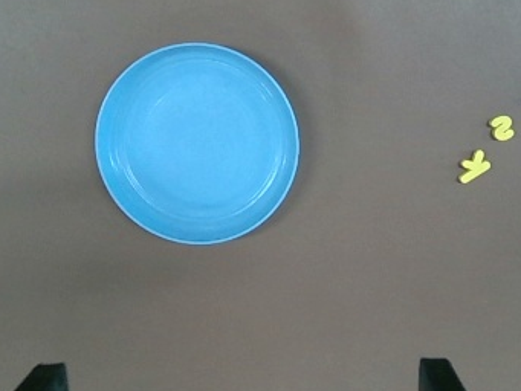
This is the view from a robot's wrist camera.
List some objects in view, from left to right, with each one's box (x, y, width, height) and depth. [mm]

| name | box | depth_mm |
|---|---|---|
| blue plate | [95, 43, 204, 201] | 591 |
| yellow plastic letter | [458, 150, 32, 33] | 597 |

